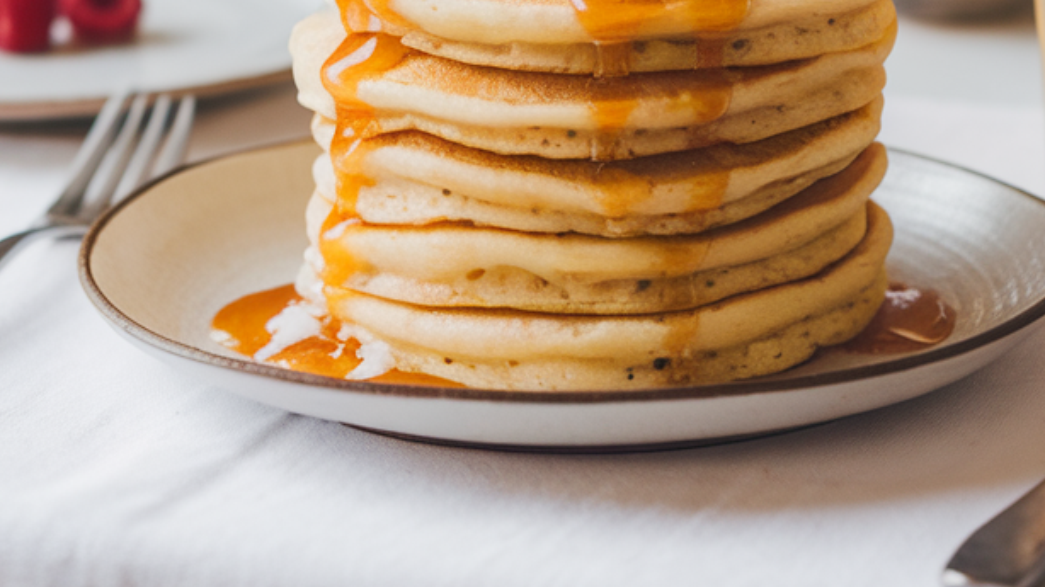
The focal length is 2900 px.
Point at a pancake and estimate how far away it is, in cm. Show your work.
Position in the image: (584, 102)
Edge pixels: (295, 84), (867, 102)
Apparent size = √((867 - 295)² + (102 - 84)²) = 572 px
Physical size ≈ 10.8 cm
Depth = focal length · physical size / apparent size = 2900 · 10.8 / 572 = 54.8 cm
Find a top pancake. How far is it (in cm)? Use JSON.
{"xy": [547, 12], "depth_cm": 54.0}
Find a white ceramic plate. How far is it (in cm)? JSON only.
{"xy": [261, 250], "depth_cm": 61.6}
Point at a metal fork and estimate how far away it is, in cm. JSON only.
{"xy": [74, 210], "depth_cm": 64.5}
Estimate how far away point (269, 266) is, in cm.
61.2
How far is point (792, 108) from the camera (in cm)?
55.9
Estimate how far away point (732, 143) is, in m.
0.556
